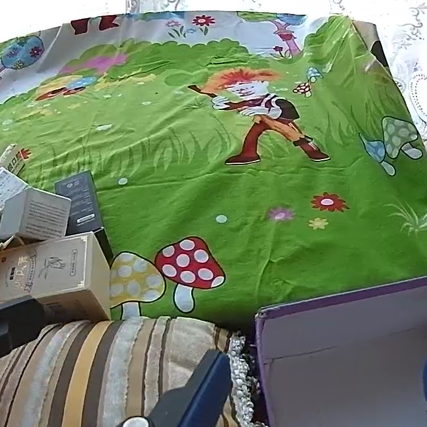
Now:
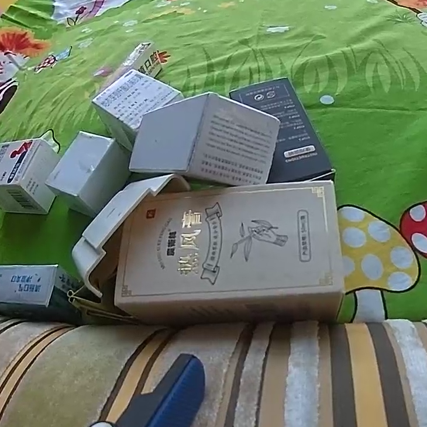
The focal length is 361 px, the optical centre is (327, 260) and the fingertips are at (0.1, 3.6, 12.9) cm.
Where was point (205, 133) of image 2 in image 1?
[27, 211]
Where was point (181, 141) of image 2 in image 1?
[16, 217]
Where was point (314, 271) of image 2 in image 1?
[76, 280]
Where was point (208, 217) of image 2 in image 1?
[30, 258]
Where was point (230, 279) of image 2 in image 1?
[37, 288]
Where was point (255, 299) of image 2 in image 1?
[49, 298]
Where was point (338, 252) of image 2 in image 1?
[99, 273]
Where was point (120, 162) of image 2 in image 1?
out of view
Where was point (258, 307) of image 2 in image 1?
[56, 309]
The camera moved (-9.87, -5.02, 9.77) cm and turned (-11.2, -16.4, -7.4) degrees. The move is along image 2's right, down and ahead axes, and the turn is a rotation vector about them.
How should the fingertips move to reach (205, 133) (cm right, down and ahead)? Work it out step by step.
Match in image 1: (27, 211)
Lens distortion: too large to triangulate
Depth by eye ≈ 13.5 cm
Right of the camera ≈ -5.0 cm
Down from the camera ≈ -5.2 cm
From the fingertips = (right, down, depth) − fingertips = (-5.0, -5.2, 13.5) − (0.1, 3.6, 12.9) = (-5.1, -8.8, 0.6) cm
Between the fingers? no
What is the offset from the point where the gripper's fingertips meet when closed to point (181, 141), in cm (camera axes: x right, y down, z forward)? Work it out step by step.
Match in image 1: (16, 217)
Lens distortion: too large to triangulate
Depth by eye ≈ 14.0 cm
Right of the camera ≈ -6.3 cm
Down from the camera ≈ -5.1 cm
From the fingertips = (right, down, depth) − fingertips = (-6.3, -5.1, 14.0) − (0.1, 3.6, 12.9) = (-6.4, -8.7, 1.1) cm
Between the fingers? no
